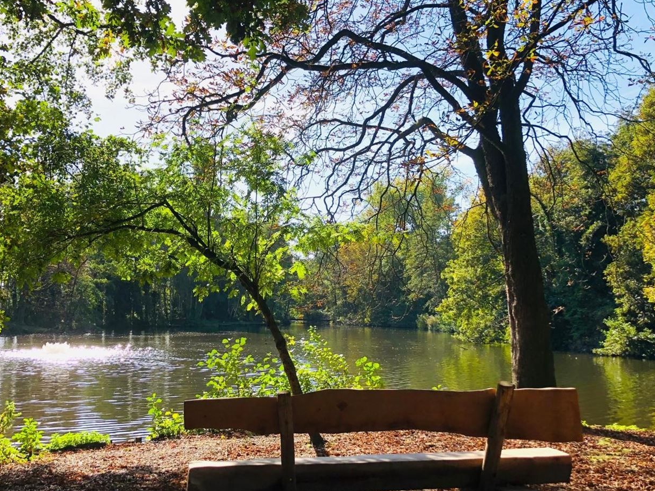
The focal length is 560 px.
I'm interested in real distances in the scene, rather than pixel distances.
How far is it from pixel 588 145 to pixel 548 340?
724 centimetres

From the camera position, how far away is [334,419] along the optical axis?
3087mm

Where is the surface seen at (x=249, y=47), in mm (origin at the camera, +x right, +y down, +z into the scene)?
(-634, -1597, 4525)

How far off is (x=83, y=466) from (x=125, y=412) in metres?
8.40

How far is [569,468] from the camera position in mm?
3381

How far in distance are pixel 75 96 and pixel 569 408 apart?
823 centimetres

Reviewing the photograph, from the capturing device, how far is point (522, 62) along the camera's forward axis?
522cm

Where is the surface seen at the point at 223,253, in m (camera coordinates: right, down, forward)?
(-1.20, 0.10, 6.37)

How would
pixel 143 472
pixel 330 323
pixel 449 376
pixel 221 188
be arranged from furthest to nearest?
pixel 330 323
pixel 449 376
pixel 221 188
pixel 143 472

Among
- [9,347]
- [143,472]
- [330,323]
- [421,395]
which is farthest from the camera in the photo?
[330,323]

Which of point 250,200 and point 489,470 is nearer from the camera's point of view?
point 489,470

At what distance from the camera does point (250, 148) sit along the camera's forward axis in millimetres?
6085

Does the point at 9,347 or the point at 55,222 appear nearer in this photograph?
the point at 55,222

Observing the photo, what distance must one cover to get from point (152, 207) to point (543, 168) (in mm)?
5720

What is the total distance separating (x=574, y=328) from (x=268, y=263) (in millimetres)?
29588

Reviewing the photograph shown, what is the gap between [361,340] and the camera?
36265 mm

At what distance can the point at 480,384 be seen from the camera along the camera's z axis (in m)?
19.1

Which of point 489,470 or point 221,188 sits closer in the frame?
point 489,470

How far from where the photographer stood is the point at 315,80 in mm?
7179

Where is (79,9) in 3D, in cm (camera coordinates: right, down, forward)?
(-271, -257, 602)

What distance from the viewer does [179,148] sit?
6312mm

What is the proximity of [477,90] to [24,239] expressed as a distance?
5.47m

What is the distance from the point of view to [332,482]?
10.2ft
